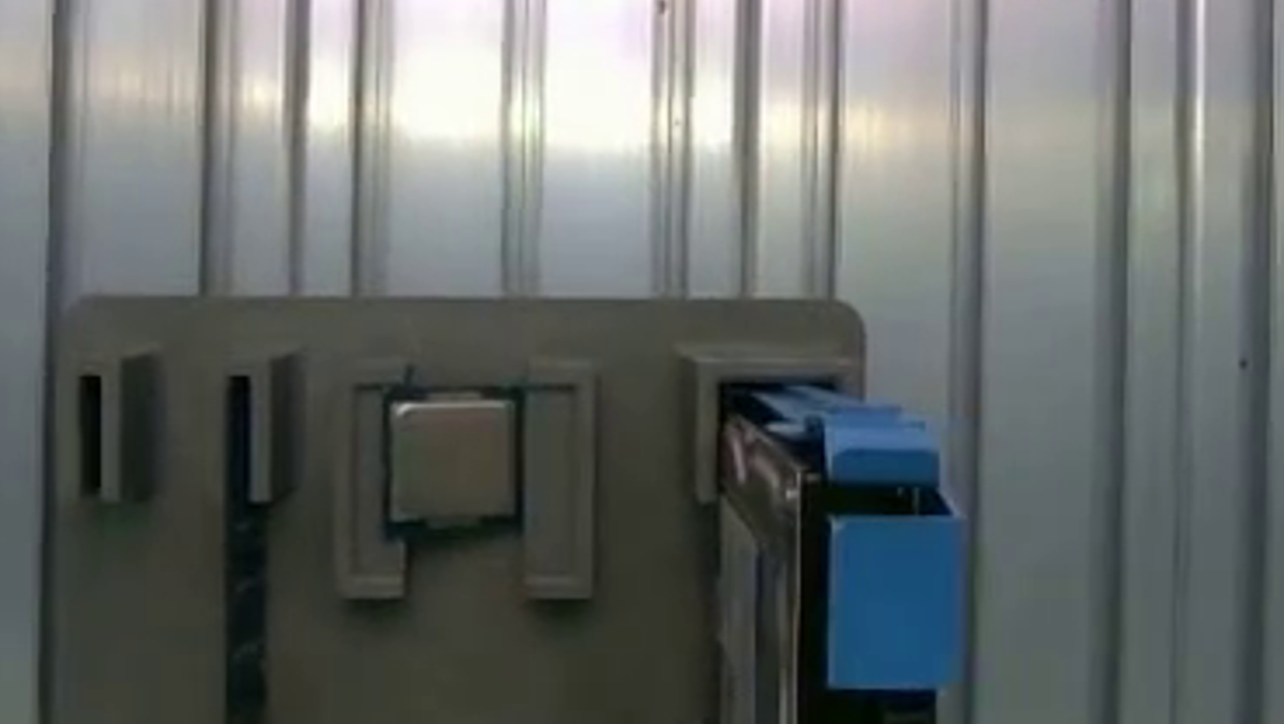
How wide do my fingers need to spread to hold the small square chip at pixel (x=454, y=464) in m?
The small square chip at pixel (x=454, y=464): about 0.030 meters.
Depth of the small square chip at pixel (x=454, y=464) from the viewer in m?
0.348 meters, roughly.
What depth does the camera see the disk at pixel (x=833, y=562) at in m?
Roughly 0.208 meters from the viewpoint.
